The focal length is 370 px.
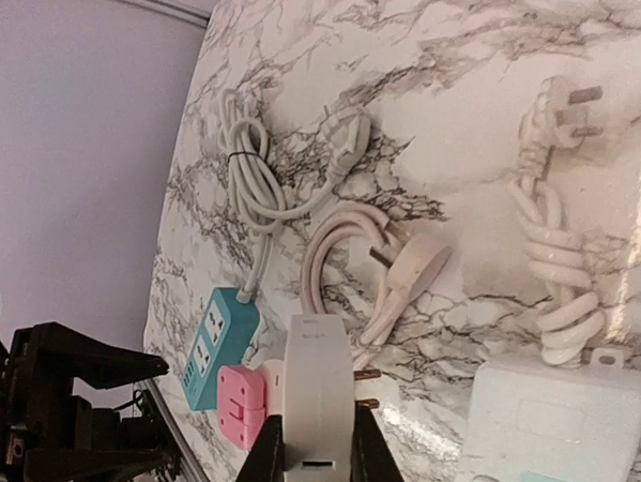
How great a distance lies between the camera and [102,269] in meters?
0.624

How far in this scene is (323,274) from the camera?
0.274 m

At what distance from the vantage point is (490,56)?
0.599 feet

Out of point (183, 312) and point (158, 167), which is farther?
point (158, 167)

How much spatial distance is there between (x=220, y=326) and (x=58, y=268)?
0.470 m

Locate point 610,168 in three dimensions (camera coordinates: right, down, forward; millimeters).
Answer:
(134, -33, 132)

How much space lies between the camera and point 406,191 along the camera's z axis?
0.225m

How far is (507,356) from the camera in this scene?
0.150 metres

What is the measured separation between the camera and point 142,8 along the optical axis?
1.887ft

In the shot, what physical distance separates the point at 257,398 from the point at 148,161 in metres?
0.556

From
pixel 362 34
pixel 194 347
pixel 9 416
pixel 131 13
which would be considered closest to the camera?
pixel 9 416

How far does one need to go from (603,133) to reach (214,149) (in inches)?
17.08

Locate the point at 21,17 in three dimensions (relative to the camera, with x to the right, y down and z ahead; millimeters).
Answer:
(-546, -416, 435)

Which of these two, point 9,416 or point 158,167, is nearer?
point 9,416

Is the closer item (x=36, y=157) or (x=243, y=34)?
(x=243, y=34)

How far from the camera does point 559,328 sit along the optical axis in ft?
0.407

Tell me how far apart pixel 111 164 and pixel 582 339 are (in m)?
0.720

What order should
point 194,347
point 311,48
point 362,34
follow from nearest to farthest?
1. point 362,34
2. point 311,48
3. point 194,347

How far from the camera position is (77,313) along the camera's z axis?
609 millimetres

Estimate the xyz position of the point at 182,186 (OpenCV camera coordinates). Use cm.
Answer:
(-21.7, -8.5, 55.0)

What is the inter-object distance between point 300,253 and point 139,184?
19.35 inches

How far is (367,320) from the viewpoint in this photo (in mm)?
238

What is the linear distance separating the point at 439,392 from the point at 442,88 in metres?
0.180
